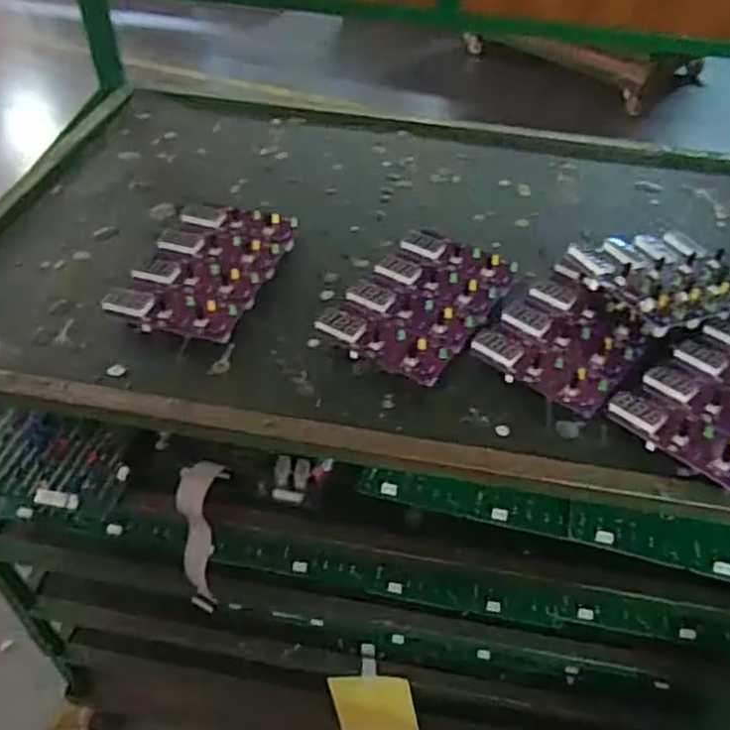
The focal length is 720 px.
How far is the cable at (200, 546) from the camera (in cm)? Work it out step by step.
Opposite edges: (202, 461), (192, 603)
Physical size ≈ 13.3 cm
Apparent size = √((202 - 192)² + (603 - 461)²) = 142 px
Distance = focal length × physical size / apparent size = 720 × 13.3 / 142 = 67.4 cm
